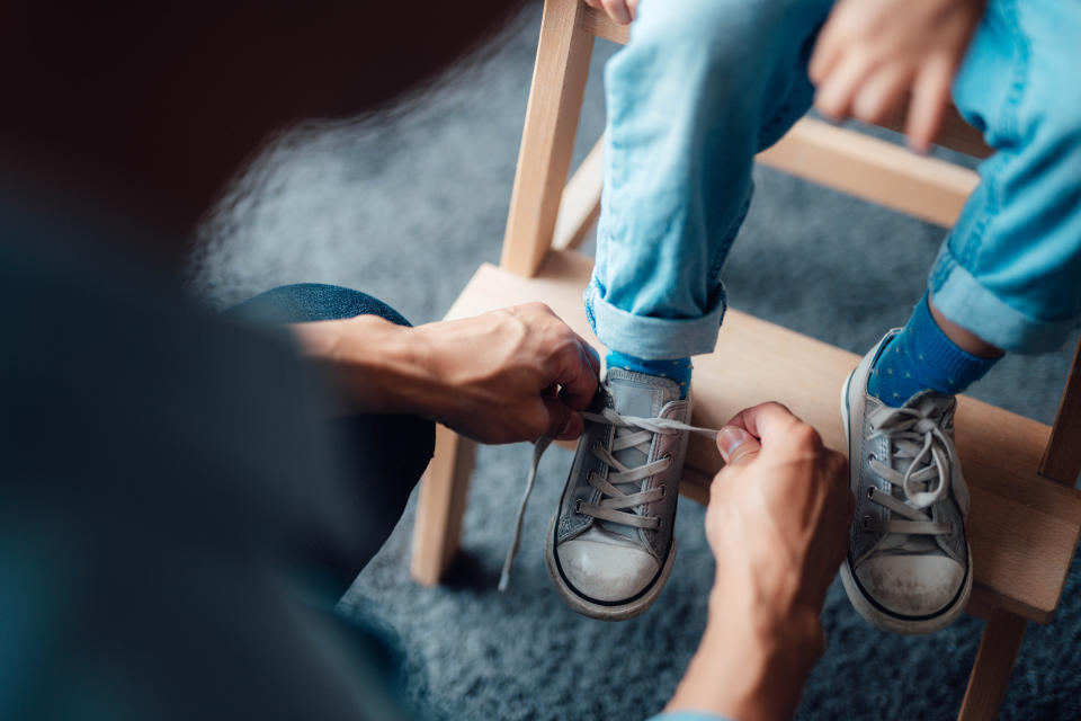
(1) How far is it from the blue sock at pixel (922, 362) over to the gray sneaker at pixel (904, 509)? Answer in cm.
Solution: 8.2
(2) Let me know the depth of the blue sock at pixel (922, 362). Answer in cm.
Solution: 72.3
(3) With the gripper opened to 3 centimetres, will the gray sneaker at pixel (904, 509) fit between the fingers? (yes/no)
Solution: no
